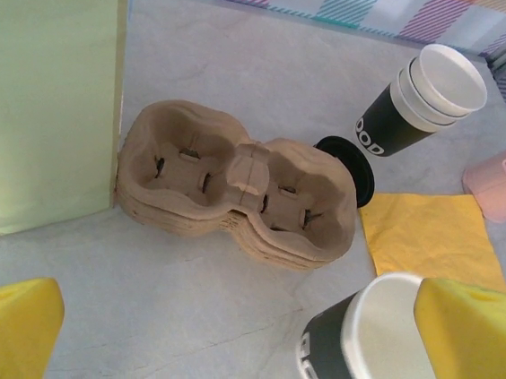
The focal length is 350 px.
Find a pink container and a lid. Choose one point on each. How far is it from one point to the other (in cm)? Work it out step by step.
Pink container: pixel (497, 181), depth ≈ 46.7 cm
Lid: pixel (340, 148), depth ≈ 43.0 cm
Gap across the image ≈ 22.7 cm
Depth gap = 46.7 - 43.0 = 3.7 cm
Total distance = sqrt(gap across the image^2 + depth gap^2) = sqrt(22.7^2 + 3.7^2) = 23.0 cm
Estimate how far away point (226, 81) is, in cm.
46.2
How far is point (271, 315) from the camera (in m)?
0.35
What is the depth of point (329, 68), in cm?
53.5
